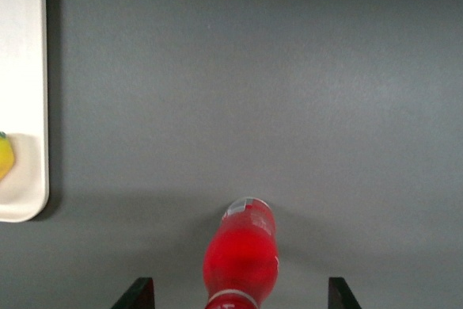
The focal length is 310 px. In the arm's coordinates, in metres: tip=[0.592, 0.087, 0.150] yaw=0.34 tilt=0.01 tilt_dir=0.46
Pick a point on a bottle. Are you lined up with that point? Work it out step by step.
Bottle: at (239, 261)
Going straight down, the gripper lands at: (237, 283)
Error right in the image ≈ -0.001 m
Error up in the image ≈ 0.004 m
Image right, in the arm's axes = (cos(yaw), sin(yaw)) = (cos(0.34), sin(0.34)) = (0.943, 0.333)
Image up, in the arm's axes = (-sin(yaw), cos(yaw)) = (-0.333, 0.943)
Move = error right × image right + error up × image up = -0.001 × (0.943, 0.333) + 0.004 × (-0.333, 0.943) = (-0.002, 0.003) m
Goal = tip + move = (0.592, 0.087) + (-0.002, 0.003) = (0.590, 0.090) m
Distance to move = √((-0.002)² + 0.003²) = 0.004 m
Lined up (within 0.02 m)? 0.004 < 0.02, so yes
